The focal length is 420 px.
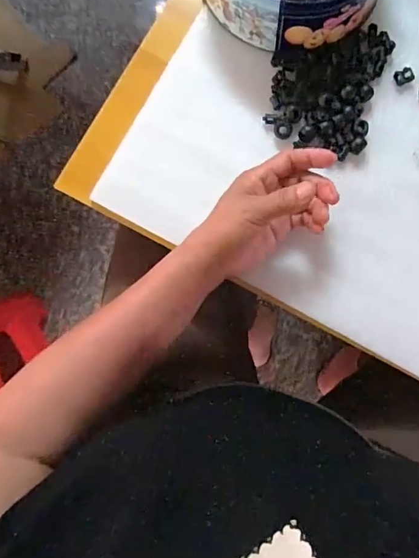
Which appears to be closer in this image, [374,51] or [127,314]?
[127,314]

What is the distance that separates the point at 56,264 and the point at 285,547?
2.824ft

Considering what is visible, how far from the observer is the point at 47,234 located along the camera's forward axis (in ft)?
3.19

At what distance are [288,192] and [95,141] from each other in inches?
8.49

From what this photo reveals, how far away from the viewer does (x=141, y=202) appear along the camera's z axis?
17.89 inches

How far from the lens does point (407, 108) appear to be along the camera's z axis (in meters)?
0.40

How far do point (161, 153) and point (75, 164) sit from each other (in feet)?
0.28

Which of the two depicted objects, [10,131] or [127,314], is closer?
[127,314]

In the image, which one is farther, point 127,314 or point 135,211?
point 135,211

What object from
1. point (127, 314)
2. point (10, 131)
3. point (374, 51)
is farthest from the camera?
point (10, 131)

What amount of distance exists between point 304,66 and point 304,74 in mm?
10

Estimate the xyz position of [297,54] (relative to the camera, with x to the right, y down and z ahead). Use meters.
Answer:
(0.089, -0.228, 0.407)

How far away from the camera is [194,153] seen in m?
0.46

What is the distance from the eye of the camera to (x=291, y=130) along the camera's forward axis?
398 millimetres

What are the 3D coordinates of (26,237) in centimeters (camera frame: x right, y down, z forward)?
(-39.4, -9.5, 97.5)

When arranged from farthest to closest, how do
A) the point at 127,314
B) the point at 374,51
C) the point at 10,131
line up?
1. the point at 10,131
2. the point at 374,51
3. the point at 127,314

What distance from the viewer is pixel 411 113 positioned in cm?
39.5

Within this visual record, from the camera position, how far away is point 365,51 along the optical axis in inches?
15.59

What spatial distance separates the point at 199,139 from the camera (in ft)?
1.50

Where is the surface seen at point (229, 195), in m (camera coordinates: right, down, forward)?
(0.018, -0.072, 0.354)

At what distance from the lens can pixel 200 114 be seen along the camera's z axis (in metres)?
0.44

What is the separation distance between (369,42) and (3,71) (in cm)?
89.7

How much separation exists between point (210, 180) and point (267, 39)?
0.509 feet
